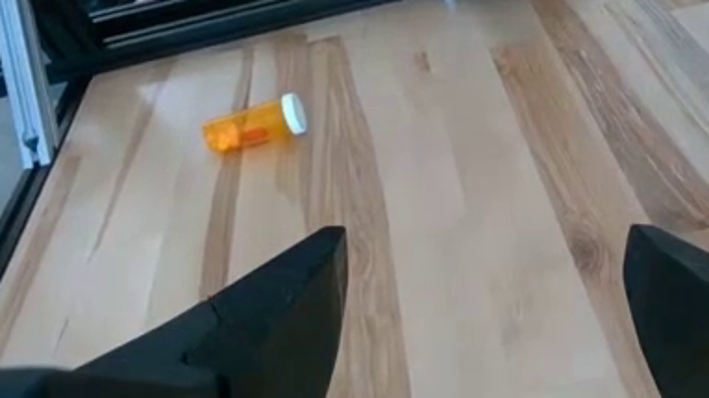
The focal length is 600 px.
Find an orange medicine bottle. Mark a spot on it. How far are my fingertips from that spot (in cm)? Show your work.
Where the fingertips would meet: at (492, 251), depth: about 10.9 cm
Orange medicine bottle: at (271, 119), depth: about 39.6 cm
Forward = object depth - fingertip depth = 39.6 - 10.9 = 28.7 cm
Right of the fingertips: about -11.8 cm
Down from the fingertips: about -3.8 cm
Straight-line distance = sqrt(forward^2 + right^2 + down^2) = sqrt(28.7^2 + (-11.8)^2 + (-3.8)^2) = 31.3 cm
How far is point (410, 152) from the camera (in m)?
0.372
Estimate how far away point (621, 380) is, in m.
0.250
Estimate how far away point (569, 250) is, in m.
0.300
